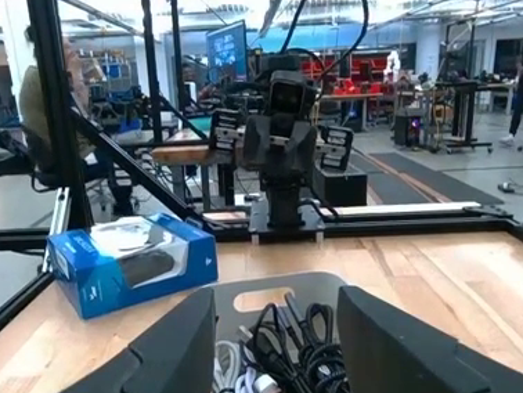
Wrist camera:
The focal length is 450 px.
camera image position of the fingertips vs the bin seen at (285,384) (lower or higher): Higher.
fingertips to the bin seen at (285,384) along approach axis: 18.4 centimetres.
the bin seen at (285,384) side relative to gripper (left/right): Right.
